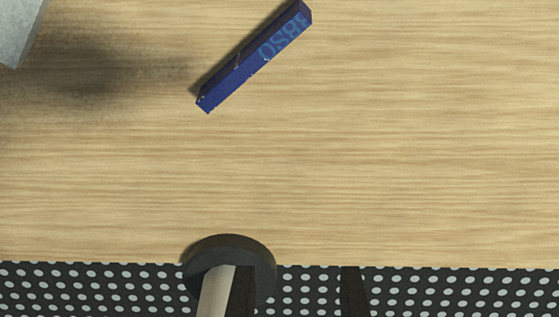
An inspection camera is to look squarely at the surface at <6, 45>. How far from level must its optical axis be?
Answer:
90 degrees
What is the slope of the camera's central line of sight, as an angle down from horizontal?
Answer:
55 degrees
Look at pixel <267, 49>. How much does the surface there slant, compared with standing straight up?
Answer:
90 degrees
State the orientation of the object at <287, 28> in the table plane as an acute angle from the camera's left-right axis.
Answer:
43 degrees
